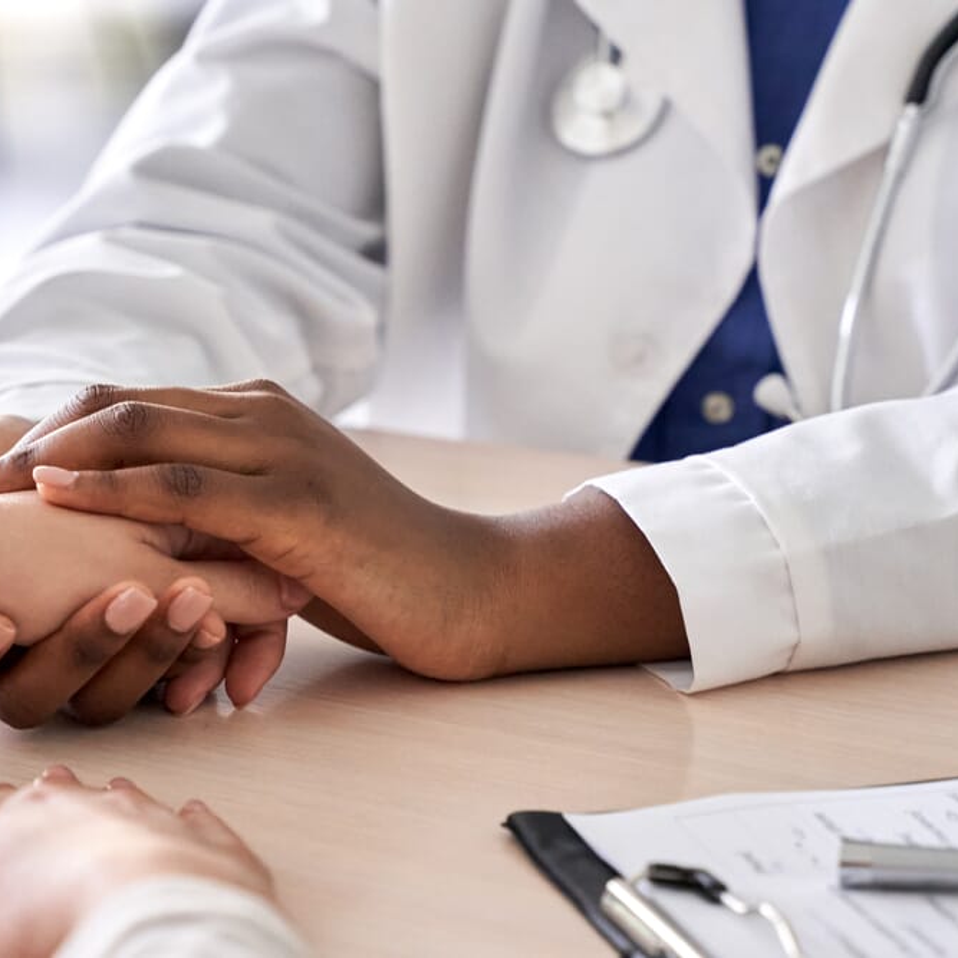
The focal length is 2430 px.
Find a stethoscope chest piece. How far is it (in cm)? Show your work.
Pixel: (602, 109)
Opposite edges: (552, 108), (664, 109)
Apparent span = √((664 - 552)² + (109 - 108)²) = 112 px
Actual span ≈ 4.5 cm
Distance from the camera = focal length · actual span / apparent span = 2430 · 4.5 / 112 = 97.6 cm
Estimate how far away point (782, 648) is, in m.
0.696
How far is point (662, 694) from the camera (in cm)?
68.6
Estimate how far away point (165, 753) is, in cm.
64.4
